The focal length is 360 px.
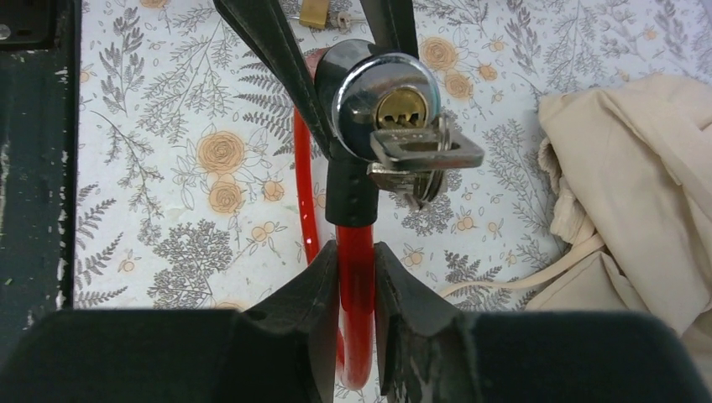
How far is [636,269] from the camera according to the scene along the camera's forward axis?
0.895ft

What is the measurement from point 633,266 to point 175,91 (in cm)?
40.4

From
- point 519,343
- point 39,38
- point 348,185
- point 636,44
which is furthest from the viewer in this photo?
point 636,44

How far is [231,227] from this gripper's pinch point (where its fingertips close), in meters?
0.183

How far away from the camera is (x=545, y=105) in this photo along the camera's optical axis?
1.068 ft

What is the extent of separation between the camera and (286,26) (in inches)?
3.79

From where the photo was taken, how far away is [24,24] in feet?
1.022

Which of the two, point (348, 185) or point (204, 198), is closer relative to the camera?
point (348, 185)

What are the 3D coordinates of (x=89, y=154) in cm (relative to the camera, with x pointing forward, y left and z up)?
(29.8, 22.4, 4.3)

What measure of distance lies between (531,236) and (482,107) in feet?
0.444

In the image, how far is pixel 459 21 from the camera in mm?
389

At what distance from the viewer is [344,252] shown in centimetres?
11.9

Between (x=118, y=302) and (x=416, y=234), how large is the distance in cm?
24.4

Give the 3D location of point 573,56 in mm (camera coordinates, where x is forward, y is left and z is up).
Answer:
(400, -238, 166)

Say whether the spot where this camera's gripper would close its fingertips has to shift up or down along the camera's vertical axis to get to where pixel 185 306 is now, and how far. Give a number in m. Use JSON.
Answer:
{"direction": "down", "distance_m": 0.060}

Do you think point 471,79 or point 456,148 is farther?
point 471,79

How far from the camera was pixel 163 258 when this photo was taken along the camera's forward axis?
0.286 m

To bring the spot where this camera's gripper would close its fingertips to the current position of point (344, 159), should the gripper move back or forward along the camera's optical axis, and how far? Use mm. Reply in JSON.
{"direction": "back", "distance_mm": 45}

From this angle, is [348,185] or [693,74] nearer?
[348,185]

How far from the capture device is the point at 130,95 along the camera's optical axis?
31.6 cm

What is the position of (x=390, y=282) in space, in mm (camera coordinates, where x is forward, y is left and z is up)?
(98, -8, -21)

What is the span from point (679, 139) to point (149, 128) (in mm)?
425

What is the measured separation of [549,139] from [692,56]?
286 mm

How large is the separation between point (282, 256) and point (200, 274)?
2.58 inches

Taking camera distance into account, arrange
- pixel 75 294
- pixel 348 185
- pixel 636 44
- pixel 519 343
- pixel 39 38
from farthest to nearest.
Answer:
pixel 636 44 > pixel 39 38 > pixel 75 294 > pixel 348 185 > pixel 519 343

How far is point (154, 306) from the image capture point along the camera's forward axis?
0.277 m

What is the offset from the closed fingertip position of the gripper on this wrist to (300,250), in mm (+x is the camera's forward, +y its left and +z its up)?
(154, 49, -19)
